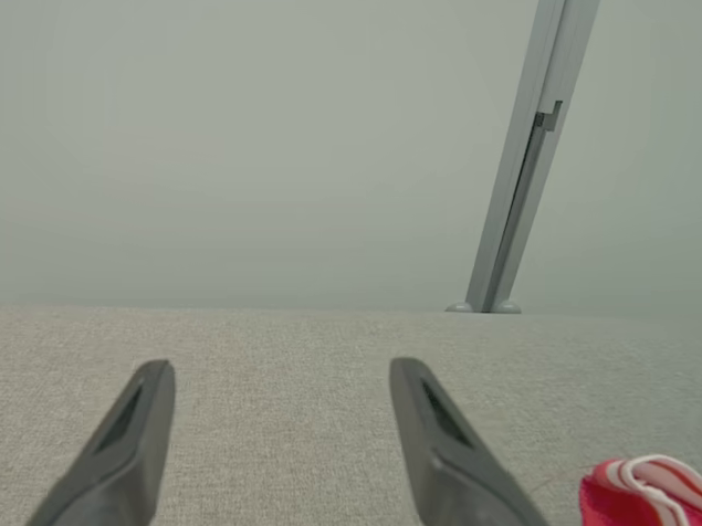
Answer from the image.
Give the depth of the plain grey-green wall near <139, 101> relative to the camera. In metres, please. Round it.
Roughly 0.60 m.
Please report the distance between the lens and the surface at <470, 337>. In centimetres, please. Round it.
Approximately 39 cm.
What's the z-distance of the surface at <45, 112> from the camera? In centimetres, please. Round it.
I'd estimate 59 cm.
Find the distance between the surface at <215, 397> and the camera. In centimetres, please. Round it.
About 29 cm from the camera.
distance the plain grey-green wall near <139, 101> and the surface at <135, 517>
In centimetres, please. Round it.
I'd say 61 cm.
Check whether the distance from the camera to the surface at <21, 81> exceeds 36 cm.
yes
